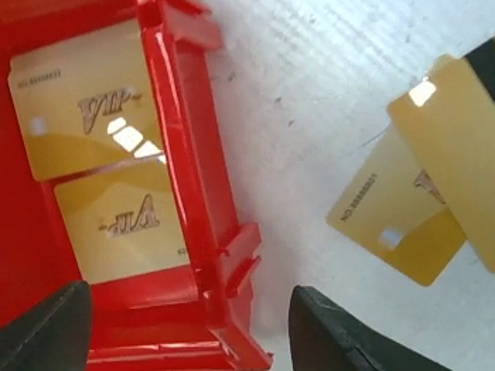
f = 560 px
In the camera image, does the gold credit card @ (482,123) fail to be on the gripper's right?

No

Suppose someone nudged the gold credit card @ (482,123) closer to the gripper. In the camera's view, would it shift left or right?

Left

